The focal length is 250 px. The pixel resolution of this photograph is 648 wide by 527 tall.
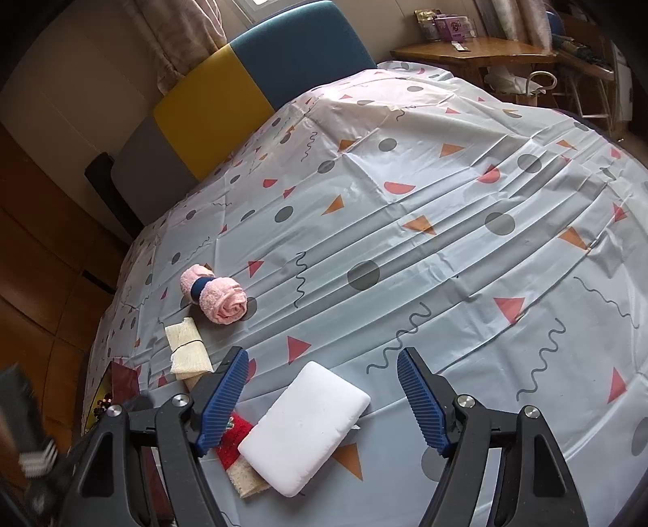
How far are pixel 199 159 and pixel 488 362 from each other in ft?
3.117

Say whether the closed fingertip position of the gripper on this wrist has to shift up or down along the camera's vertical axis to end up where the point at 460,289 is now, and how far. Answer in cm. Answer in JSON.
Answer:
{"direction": "up", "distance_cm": 3.2}

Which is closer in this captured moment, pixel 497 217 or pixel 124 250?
pixel 497 217

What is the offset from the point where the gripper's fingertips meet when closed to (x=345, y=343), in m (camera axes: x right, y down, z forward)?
(0.018, 0.013, 0.071)

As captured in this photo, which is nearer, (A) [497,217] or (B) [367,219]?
(A) [497,217]

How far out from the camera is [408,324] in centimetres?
18.3

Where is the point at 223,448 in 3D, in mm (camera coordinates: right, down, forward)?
(-88, 148, 174)

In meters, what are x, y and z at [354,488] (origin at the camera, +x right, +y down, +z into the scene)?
(0.023, 0.146, 0.132)

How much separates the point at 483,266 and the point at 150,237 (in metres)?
0.824

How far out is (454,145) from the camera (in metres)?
0.243

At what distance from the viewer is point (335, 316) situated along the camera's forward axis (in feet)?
0.711

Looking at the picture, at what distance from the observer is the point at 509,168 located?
195mm

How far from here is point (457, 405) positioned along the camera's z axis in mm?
68

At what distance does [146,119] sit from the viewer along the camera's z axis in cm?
59.8

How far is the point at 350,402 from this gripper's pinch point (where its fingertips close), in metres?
0.055

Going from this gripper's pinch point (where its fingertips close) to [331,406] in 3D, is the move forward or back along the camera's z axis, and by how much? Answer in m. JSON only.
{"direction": "forward", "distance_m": 0.030}

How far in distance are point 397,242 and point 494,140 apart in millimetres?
195

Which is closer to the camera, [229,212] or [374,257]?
[374,257]

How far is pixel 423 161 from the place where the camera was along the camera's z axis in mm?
259

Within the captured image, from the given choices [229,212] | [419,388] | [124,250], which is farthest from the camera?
[124,250]

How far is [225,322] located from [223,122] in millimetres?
734

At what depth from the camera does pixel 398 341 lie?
0.591 ft

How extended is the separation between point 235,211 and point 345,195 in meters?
0.240

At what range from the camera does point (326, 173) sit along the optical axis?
1.107ft

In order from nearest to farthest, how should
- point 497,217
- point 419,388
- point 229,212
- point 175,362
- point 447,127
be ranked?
point 419,388
point 497,217
point 175,362
point 447,127
point 229,212

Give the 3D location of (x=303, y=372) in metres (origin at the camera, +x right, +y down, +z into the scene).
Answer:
(-0.014, 0.068, 0.183)

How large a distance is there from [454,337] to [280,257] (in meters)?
0.206
